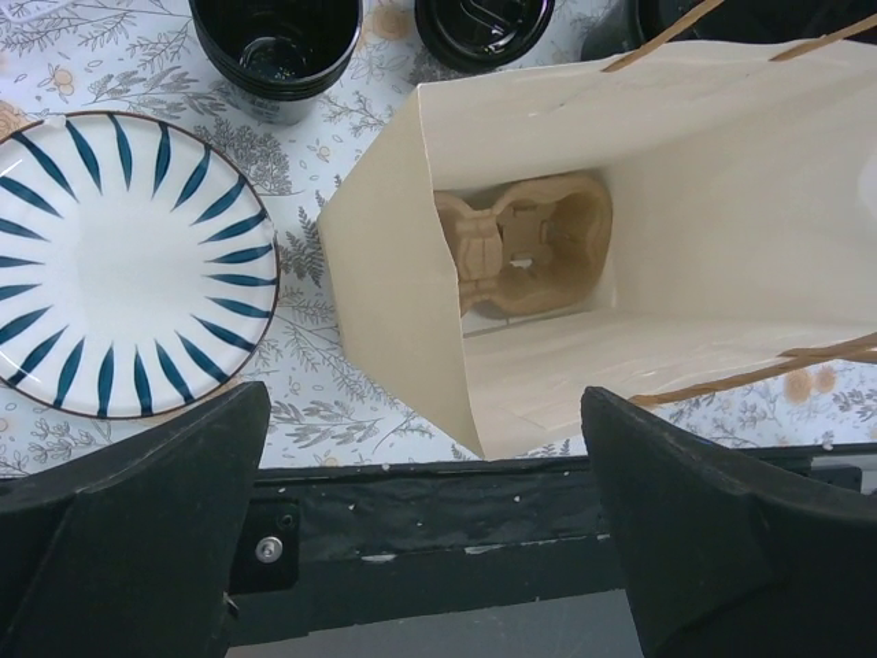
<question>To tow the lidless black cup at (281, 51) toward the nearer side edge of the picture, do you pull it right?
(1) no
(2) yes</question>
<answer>(1)</answer>
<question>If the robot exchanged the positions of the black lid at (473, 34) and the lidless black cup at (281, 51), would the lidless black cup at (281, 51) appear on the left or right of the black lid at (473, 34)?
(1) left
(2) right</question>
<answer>(2)</answer>
